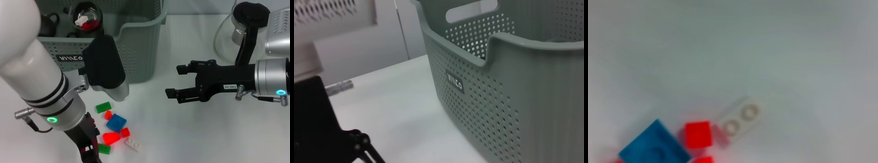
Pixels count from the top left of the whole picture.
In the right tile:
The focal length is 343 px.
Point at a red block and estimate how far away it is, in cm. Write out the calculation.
Location: (697, 134)
Edges: (684, 136), (712, 134)
Apparent size = √((712 - 684)² + (136 - 134)²) = 28 px
Physical size ≈ 1.7 cm
Depth = focal length × physical size / apparent size = 343 × 1.7 / 28 = 20.8 cm
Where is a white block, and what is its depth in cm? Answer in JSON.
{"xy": [739, 120], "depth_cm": 21.5}
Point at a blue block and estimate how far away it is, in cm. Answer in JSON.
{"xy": [653, 156], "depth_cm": 20.6}
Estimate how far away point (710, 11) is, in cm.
24.0
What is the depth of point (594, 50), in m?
0.227
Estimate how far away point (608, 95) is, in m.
0.221
